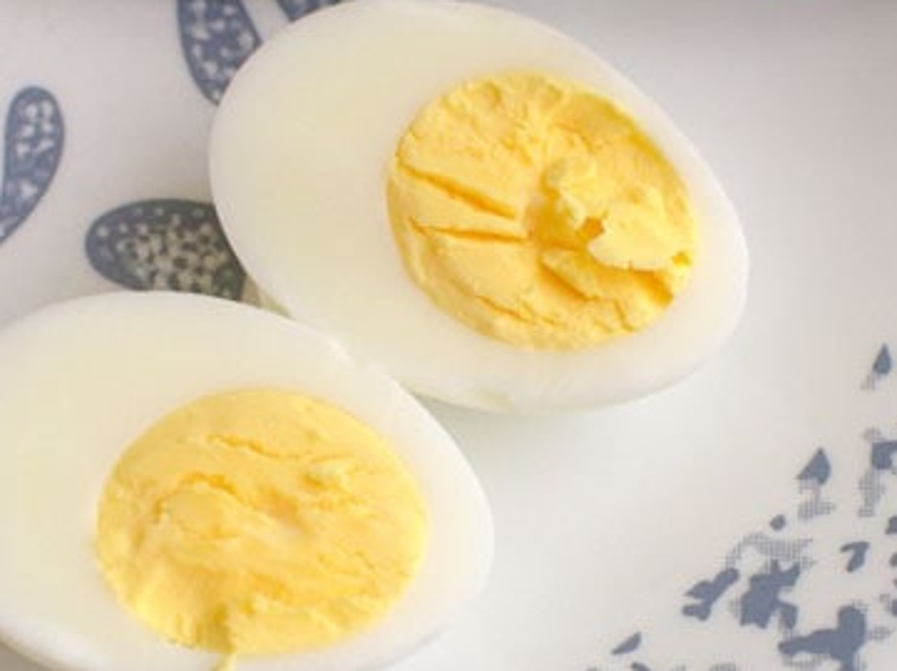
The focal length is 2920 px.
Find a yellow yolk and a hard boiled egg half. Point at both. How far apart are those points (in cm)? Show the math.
Yellow yolk: pixel (259, 525), depth ≈ 27.3 cm
Hard boiled egg half: pixel (195, 498), depth ≈ 27.3 cm
Difference across the image ≈ 0.7 cm
Depth difference = 27.3 - 27.3 = 0.0 cm
Distance = √(difference across the image² + depth difference²) = √(0.7² + 0.0²) = 0.7 cm
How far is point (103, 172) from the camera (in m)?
0.310
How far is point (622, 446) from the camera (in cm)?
29.9
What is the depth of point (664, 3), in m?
0.319
